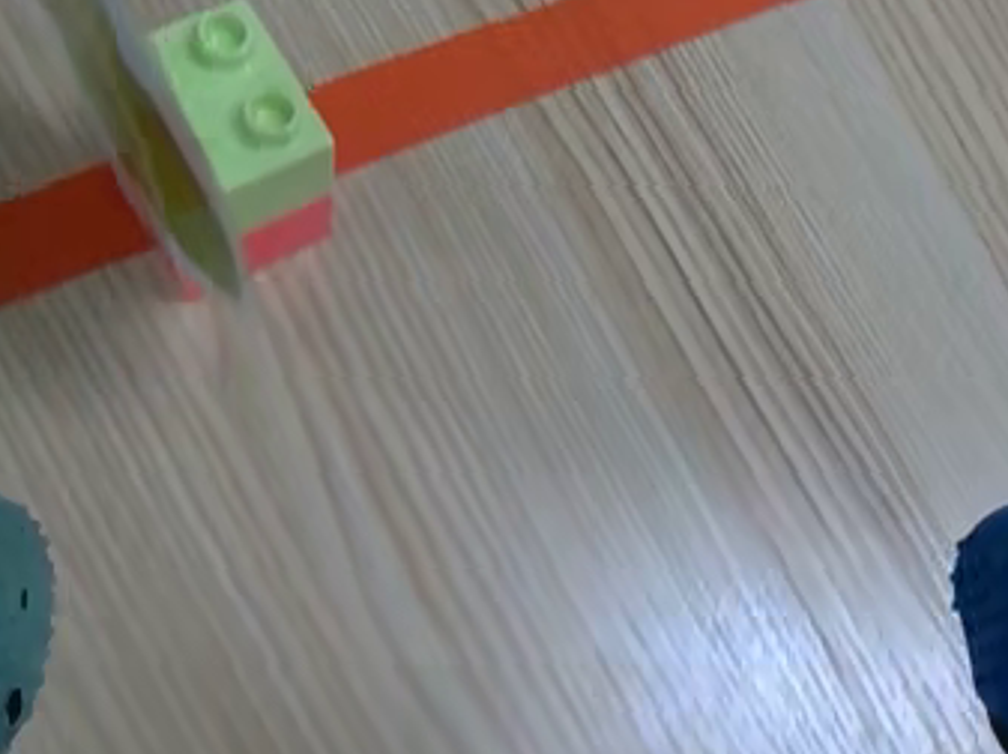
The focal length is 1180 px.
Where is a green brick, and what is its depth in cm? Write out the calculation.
Position in the image: (246, 109)
Endpoints: (196, 133), (300, 87)
Size in the image = √((300 − 196)² + (133 − 87)²) = 114 px
True size ≈ 1.9 cm
Depth = focal length × true size / size in the image = 1180 × 1.9 / 114 = 19.7 cm
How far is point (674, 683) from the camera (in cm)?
23.9
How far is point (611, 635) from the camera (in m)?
0.24
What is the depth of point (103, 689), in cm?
21.4
